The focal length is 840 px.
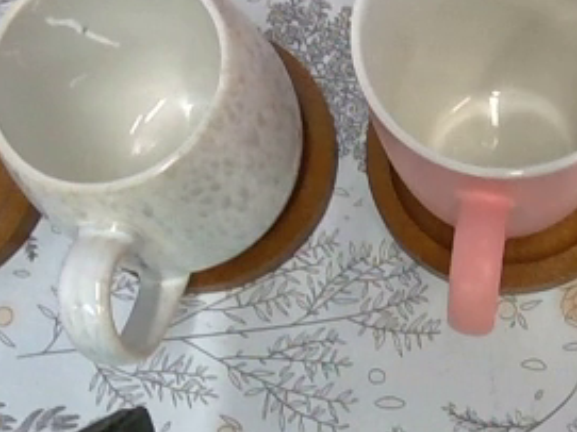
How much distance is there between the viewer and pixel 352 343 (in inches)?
12.47

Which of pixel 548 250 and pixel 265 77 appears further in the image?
pixel 548 250

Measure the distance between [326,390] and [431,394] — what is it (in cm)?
4.0

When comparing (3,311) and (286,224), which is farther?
(3,311)

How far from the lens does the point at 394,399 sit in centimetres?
30.7

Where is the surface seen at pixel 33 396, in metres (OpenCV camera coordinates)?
(-0.101, 0.073, 0.340)

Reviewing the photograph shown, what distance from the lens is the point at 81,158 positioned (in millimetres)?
311

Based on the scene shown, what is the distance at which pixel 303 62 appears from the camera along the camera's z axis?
0.355m

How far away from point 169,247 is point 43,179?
44 millimetres

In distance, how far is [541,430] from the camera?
0.954ft

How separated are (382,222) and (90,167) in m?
0.110

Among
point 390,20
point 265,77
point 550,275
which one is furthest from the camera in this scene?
point 550,275

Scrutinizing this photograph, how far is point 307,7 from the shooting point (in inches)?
14.26

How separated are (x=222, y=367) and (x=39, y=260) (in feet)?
0.298

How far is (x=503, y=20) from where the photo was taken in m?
0.275

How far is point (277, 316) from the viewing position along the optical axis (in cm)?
32.7

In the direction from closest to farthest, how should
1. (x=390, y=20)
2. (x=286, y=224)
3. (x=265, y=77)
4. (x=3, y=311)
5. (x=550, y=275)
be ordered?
(x=390, y=20), (x=265, y=77), (x=550, y=275), (x=286, y=224), (x=3, y=311)

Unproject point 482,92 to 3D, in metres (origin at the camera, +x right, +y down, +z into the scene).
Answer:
(0.072, -0.046, 0.312)

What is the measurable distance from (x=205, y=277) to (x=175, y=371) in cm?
3.9

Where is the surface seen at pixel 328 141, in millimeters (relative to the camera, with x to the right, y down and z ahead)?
(17, -28, 333)

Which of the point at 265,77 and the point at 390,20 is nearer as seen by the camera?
the point at 390,20

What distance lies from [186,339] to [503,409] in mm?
126

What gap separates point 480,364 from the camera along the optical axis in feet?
0.994
